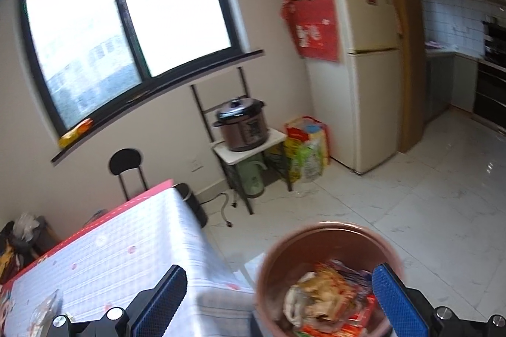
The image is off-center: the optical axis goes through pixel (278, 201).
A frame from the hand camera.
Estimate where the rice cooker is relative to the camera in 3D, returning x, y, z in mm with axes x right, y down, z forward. [-192, -420, 1139]
